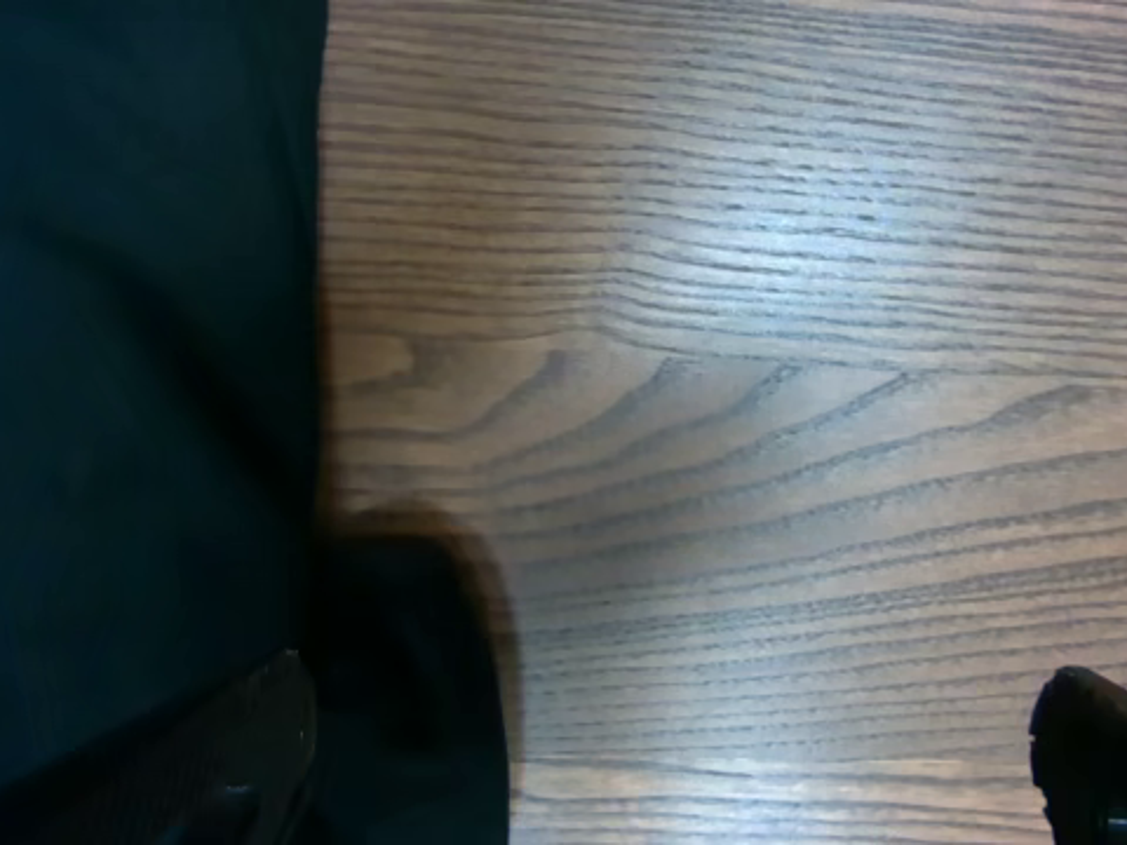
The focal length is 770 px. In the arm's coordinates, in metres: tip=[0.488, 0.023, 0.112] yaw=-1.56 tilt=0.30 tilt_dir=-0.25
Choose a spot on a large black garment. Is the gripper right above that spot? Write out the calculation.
Large black garment: at (120, 109)
Going straight down, the gripper lands at: (642, 476)
Offset right in the image ≈ -0.116 m
Offset up in the image ≈ 0.087 m
Image right, in the arm's axes = (cos(yaw), sin(yaw)) = (cos(-1.56), sin(-1.56)) = (0.011, -1.000)
Image up, in the arm's axes = (-sin(yaw), cos(yaw)) = (1.000, 0.011)
Move = offset right * image right + offset up * image up = -0.116 * (0.011, -1.000) + 0.087 * (1.000, 0.011) = (0.086, 0.117) m
Target = tip + move = (0.488, 0.023) + (0.086, 0.117) = (0.574, 0.140) m
Length of the move = sqrt(0.086^2 + 0.117^2) = 0.145 m
Lined up (within 0.02 m)? 0.145 >= 0.02, so no
